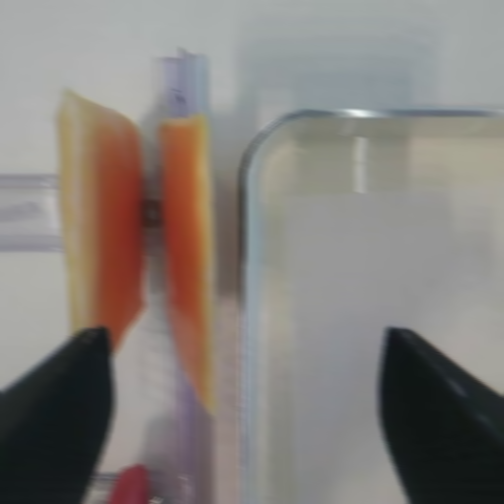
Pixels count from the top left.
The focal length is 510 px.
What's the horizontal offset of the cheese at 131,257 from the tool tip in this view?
left 4.4 cm
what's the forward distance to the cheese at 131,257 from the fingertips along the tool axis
approx. 8.1 cm
